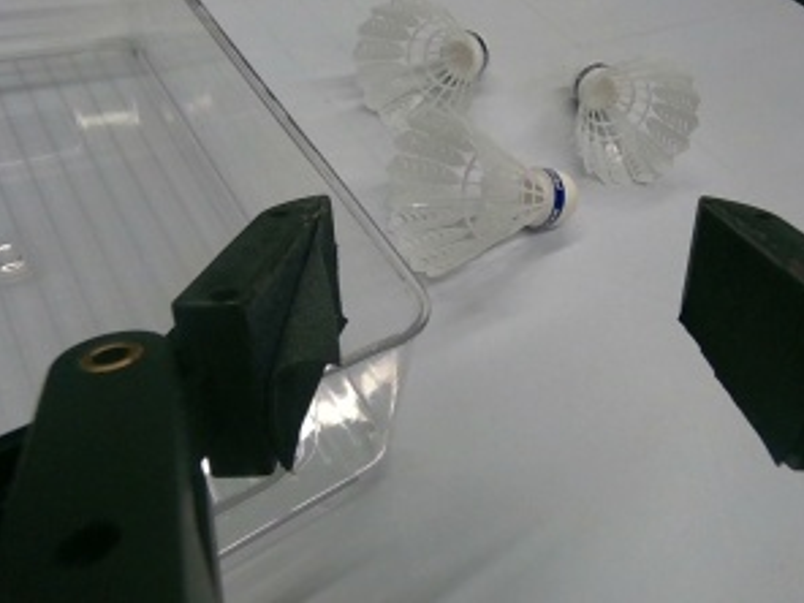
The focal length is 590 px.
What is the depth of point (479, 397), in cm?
20.5
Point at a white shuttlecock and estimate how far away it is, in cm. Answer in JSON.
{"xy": [636, 99], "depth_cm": 30.3}
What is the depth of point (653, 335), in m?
0.242
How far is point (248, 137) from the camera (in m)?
0.262
